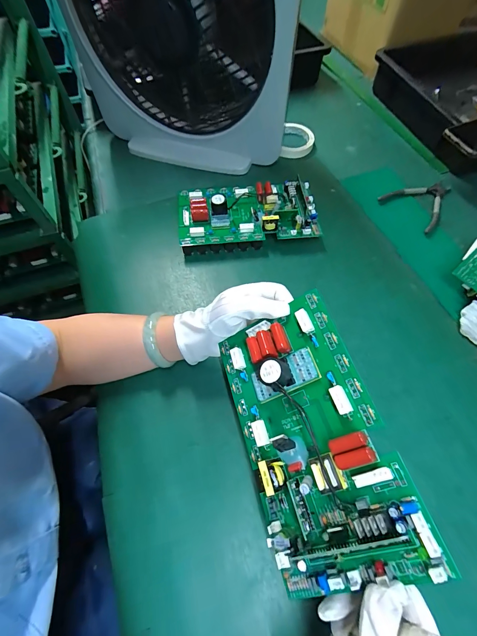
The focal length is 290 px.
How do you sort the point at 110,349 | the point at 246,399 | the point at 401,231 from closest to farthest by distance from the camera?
the point at 246,399, the point at 110,349, the point at 401,231

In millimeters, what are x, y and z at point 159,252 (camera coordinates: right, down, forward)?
(-134, -110, 494)

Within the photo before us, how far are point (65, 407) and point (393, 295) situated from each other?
1.852 feet

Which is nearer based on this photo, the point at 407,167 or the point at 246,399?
the point at 246,399

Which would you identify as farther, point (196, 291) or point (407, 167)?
point (407, 167)

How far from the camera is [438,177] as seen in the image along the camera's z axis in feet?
1.87

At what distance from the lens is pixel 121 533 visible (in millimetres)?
313

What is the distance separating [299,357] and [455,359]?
0.27m

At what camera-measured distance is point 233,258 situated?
1.593 ft

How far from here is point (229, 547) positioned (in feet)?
1.02

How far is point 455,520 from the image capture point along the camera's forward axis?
1.063 feet

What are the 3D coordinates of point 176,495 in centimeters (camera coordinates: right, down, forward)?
(-7.0, 20.1, 33.2)

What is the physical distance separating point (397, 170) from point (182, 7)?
0.45m

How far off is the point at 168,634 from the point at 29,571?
0.459 ft

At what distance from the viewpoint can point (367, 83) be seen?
2.526 feet

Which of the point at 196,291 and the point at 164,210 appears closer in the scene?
the point at 196,291

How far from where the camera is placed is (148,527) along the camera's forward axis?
1.039ft

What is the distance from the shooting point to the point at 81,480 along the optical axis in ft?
1.27

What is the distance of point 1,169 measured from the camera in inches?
15.20

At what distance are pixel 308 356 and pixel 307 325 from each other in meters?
0.03

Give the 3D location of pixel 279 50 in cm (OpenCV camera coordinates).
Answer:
(5.7, -37.7, 41.3)

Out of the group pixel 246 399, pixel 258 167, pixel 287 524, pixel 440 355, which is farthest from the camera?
pixel 258 167

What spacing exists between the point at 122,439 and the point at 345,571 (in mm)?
261
